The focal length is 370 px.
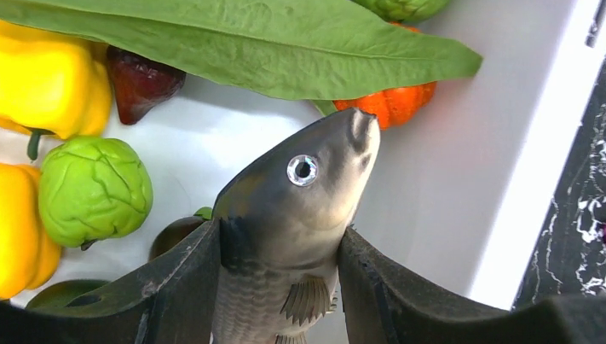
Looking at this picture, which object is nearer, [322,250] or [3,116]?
[322,250]

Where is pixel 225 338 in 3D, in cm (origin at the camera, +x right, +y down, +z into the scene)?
(-3.4, 7.2, 15.5)

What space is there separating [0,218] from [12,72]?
0.265 feet

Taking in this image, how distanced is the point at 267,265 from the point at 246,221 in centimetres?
1.9

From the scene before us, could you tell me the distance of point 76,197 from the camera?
0.642 ft

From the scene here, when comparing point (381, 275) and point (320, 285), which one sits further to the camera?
point (320, 285)

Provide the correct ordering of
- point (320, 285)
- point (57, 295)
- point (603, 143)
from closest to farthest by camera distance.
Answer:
point (320, 285) → point (57, 295) → point (603, 143)

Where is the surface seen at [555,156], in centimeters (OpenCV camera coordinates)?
(11.2, -0.7, 16.8)

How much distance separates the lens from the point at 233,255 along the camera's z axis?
13.6 cm

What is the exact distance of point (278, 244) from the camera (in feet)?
0.416

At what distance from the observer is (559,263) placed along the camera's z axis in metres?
0.343

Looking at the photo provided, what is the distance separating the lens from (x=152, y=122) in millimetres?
265

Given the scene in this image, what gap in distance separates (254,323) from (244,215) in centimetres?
5.1

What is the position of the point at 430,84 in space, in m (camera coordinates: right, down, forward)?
(0.081, -0.056, 0.240)

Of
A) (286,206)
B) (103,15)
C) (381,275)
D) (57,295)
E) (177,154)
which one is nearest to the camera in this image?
(381,275)

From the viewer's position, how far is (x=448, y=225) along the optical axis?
0.613ft

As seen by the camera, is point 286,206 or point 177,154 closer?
point 286,206

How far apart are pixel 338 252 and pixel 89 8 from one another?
0.541ft

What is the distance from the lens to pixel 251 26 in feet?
0.671

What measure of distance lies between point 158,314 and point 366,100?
18.4 cm

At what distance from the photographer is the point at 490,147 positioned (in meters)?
0.182

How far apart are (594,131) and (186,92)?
362 millimetres

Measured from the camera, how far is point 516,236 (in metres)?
0.164
